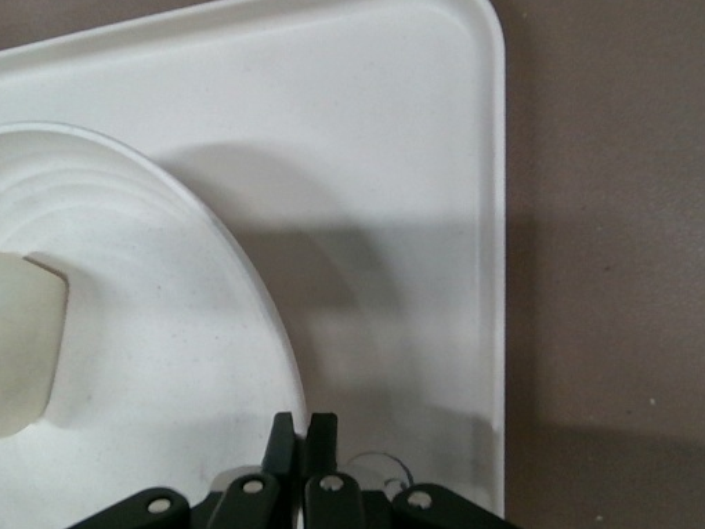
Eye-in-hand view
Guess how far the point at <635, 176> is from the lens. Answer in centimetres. 15.3 cm
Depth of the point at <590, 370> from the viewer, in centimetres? 15.9 cm
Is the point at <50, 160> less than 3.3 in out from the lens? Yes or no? no
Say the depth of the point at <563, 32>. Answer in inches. 6.3 in
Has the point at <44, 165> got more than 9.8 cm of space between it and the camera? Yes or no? yes
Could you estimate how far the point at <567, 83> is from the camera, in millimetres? 159 mm
